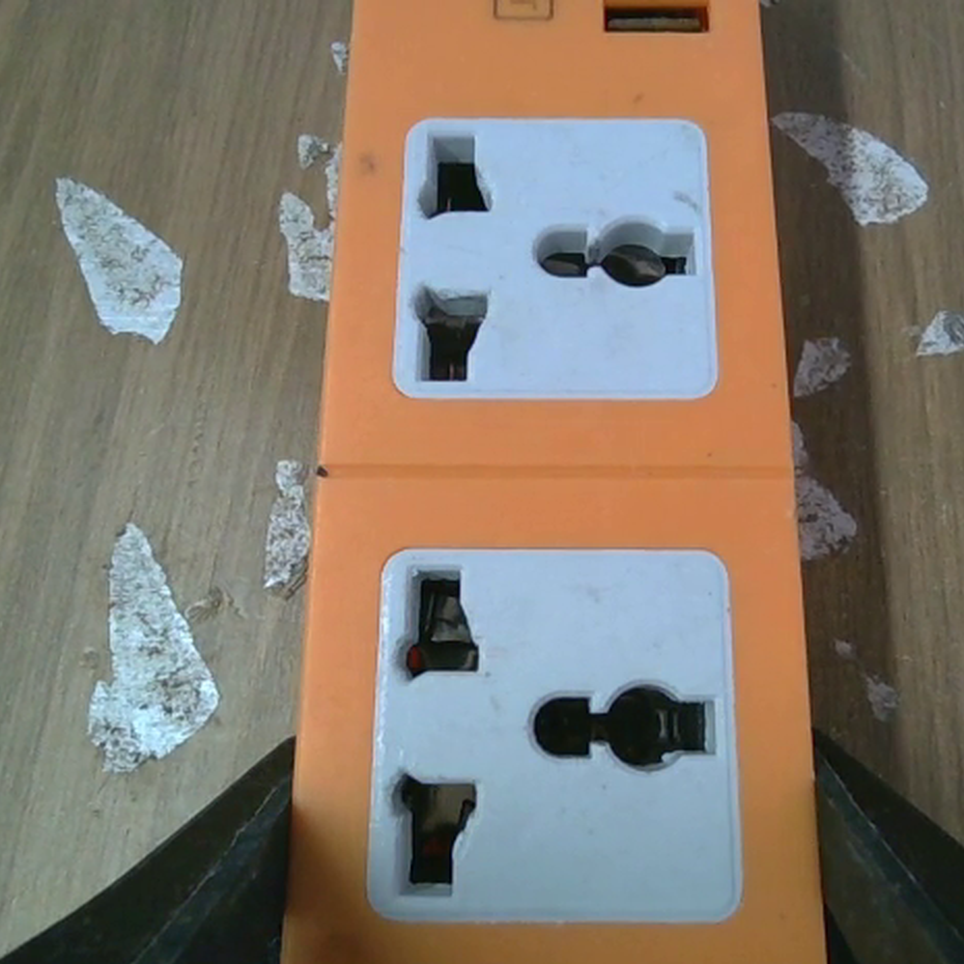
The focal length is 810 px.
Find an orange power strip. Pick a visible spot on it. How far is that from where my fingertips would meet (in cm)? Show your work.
Where the fingertips would meet: pixel (552, 779), depth ≈ 9.6 cm
Orange power strip: pixel (552, 797), depth ≈ 7.6 cm
Ahead = object depth - fingertip depth = 7.6 - 9.6 = -2.0 cm
Right of the fingertips ≈ 0.0 cm
Down from the fingertips ≈ -0.5 cm
Straight-line distance = sqrt(ahead^2 + right^2 + down^2) = sqrt((-2.0)^2 + 0.0^2 + (-0.5)^2) = 2.1 cm
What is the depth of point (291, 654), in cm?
11.2
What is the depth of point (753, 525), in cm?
8.3
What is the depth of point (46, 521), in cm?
12.0
